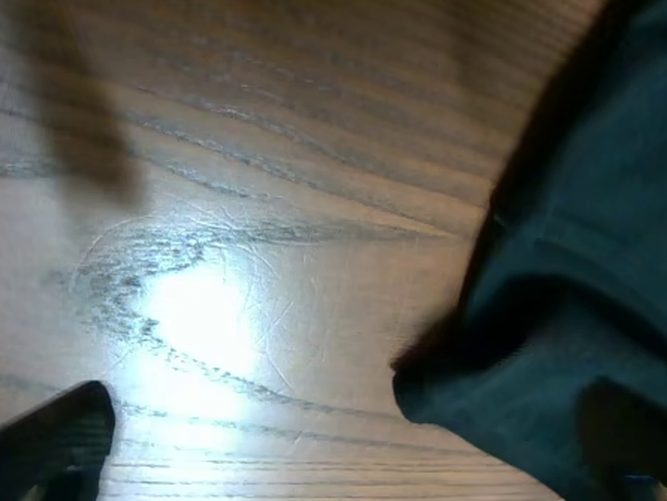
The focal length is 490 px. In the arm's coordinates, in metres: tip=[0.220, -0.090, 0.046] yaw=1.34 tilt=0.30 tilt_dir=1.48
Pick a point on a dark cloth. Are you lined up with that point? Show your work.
Dark cloth: pixel (643, 286)
Going straight down, the gripper lands at: (286, 269)
Error right in the image ≈ 0.138 m
Error up in the image ≈ -0.025 m
Image right, in the arm's axes = (cos(yaw), sin(yaw)) = (cos(1.34), sin(1.34)) = (0.229, 0.973)
Image up, in the arm's axes = (-sin(yaw), cos(yaw)) = (-0.973, 0.229)
Move = error right × image right + error up × image up = 0.138 × (0.229, 0.973) + (-0.025) × (-0.973, 0.229) = (0.056, 0.129) m
New position = tip + move = (0.220, -0.090) + (0.056, 0.129) = (0.276, 0.039) m
Distance to move = √(0.056² + 0.129²) = 0.141 m
Lined up (within 0.02 m)? 0.141 ≥ 0.02, so no
